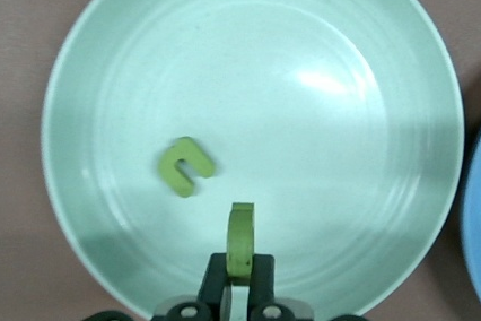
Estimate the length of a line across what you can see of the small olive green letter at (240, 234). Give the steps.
Real size ~ 2.8 cm
Edges: (238, 285), (242, 203)
Size in the image = sqrt((242 - 238)**2 + (285 - 203)**2) = 82 px
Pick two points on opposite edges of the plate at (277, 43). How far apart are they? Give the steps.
Real size ~ 19.7 cm
Edges: (43, 114), (463, 130)
Size in the image = sqrt((463 - 43)**2 + (130 - 114)**2) = 420 px
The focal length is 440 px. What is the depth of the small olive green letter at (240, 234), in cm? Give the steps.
Depth = focal length * real size / size in the image = 440 * 2.8 / 82 = 15.0 cm
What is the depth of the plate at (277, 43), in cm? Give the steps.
Depth = focal length * real size / size in the image = 440 * 19.7 / 420 = 20.6 cm
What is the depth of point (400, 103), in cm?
23.0
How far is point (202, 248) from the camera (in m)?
0.225
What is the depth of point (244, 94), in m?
0.224
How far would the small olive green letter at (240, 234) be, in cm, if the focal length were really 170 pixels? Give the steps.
Depth = focal length * real size / size in the image = 170 * 2.8 / 82 = 5.8 cm
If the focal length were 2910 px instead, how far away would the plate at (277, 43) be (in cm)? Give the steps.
Depth = focal length * real size / size in the image = 2910 * 19.7 / 420 = 136.5 cm
